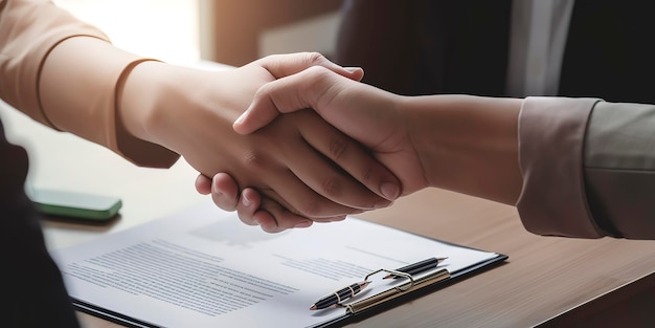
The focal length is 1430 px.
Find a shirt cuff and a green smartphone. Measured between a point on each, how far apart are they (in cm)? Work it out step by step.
Shirt cuff: at (555, 167), depth: about 106.7 cm
Green smartphone: at (75, 204), depth: about 124.6 cm
Offset across the image: about 39.2 cm
Depth offset = 124.6 - 106.7 = 17.9 cm
Total distance = sqrt(offset across the image^2 + depth offset^2) = sqrt(39.2^2 + 17.9^2) = 43.1 cm
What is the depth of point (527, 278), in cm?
112.2
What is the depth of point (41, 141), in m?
1.51
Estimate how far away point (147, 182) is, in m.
1.35
